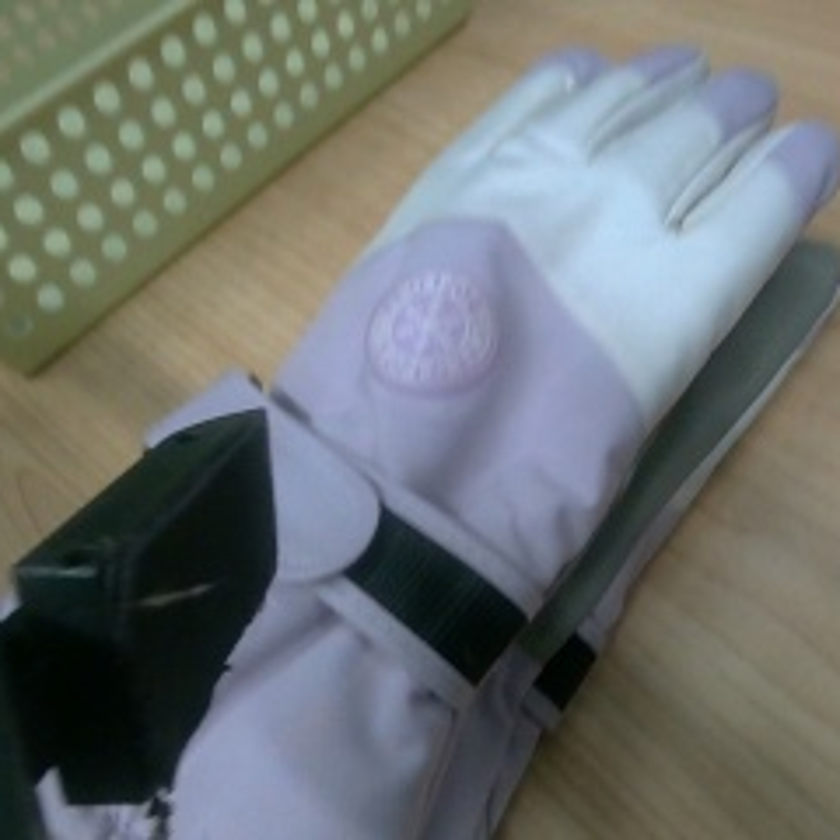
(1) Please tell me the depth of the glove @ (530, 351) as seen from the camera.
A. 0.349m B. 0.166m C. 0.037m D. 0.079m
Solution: B
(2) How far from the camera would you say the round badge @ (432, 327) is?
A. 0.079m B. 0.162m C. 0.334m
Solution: B
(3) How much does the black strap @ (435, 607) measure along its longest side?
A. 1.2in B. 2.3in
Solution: A
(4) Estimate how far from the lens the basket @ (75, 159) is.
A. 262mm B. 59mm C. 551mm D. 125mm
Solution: A
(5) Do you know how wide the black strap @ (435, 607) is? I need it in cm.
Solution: 1.6cm
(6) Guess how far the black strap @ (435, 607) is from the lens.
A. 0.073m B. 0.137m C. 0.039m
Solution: B
